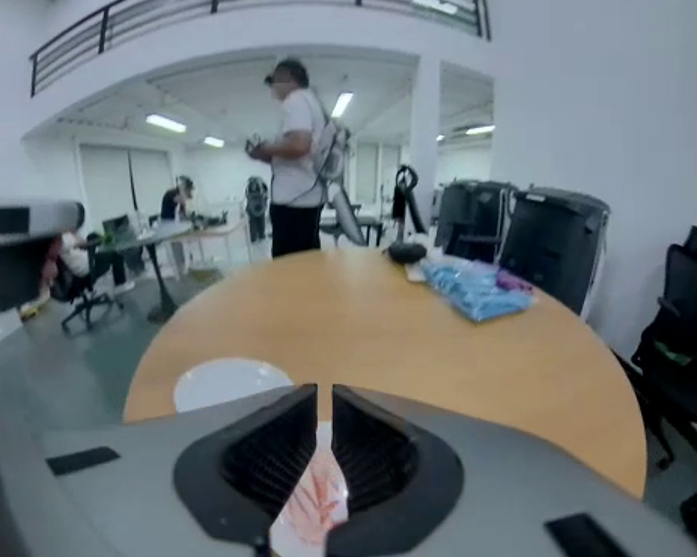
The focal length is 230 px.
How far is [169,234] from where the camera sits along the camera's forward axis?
135.5cm

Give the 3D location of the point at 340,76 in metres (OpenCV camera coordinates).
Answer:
(-0.051, -2.828, 2.538)

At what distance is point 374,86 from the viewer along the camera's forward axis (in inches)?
114.80

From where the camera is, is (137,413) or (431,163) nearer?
(137,413)

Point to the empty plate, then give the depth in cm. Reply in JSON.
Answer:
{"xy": [229, 381], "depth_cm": 28.5}

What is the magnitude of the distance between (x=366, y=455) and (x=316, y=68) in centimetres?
357.7

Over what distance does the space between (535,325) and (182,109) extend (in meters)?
4.801

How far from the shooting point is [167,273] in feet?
9.017

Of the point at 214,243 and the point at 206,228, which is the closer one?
the point at 206,228

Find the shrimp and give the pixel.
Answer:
(315, 502)

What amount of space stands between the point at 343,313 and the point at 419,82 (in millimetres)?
2629

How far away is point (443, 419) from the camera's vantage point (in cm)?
7.4

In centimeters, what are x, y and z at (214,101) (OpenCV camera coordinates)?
(-209.6, -285.6, 270.6)

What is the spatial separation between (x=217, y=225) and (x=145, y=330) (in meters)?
1.918

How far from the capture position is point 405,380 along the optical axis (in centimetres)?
31.4

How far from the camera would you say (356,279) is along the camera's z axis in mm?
624

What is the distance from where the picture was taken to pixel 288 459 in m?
0.080

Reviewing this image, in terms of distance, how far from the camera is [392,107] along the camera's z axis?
3.672 metres

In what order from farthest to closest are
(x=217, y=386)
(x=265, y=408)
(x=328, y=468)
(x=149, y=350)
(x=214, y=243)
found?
(x=214, y=243) > (x=149, y=350) > (x=217, y=386) > (x=328, y=468) > (x=265, y=408)
